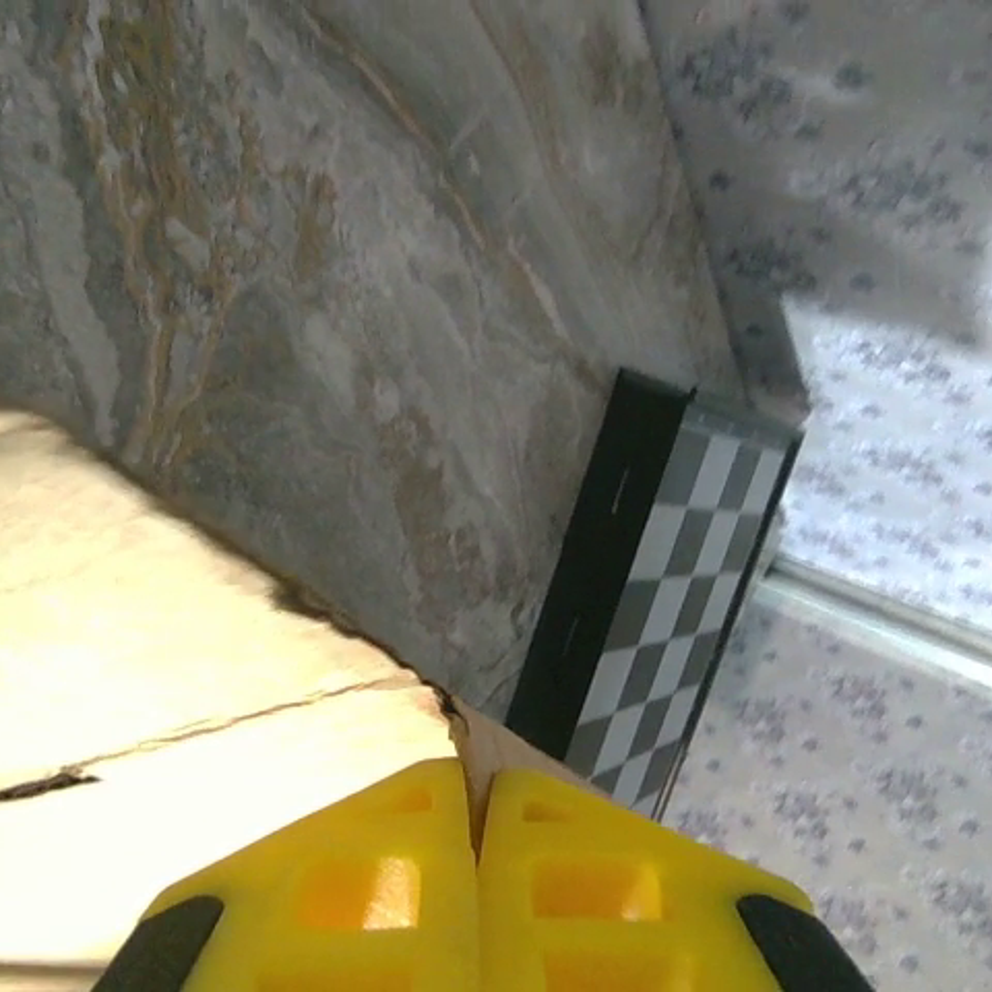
The remaining forward travel before the fingers are even with the checkerboard located at (687, 474) is 30.8cm.
